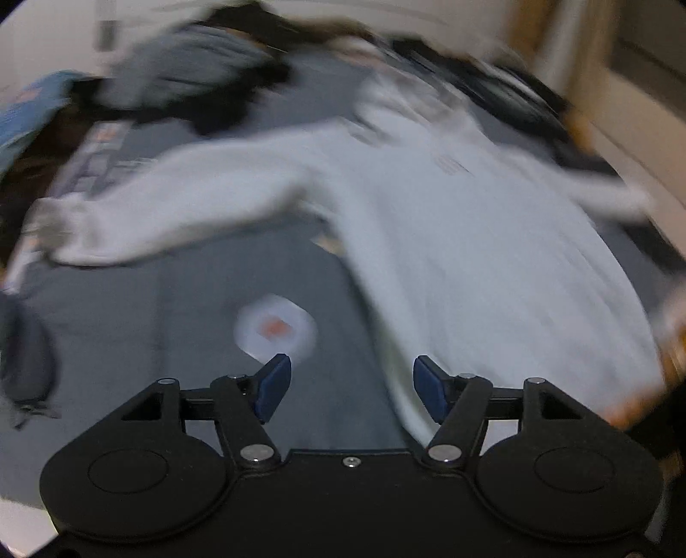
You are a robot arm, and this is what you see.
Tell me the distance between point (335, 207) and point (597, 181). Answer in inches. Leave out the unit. 28.9
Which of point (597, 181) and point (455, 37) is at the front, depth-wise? point (597, 181)
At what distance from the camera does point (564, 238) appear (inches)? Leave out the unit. 18.3
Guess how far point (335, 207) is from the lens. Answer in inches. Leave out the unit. 15.3
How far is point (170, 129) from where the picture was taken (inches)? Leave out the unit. 22.0
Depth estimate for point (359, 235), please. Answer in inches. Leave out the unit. 14.7
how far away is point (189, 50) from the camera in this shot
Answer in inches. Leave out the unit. 21.7
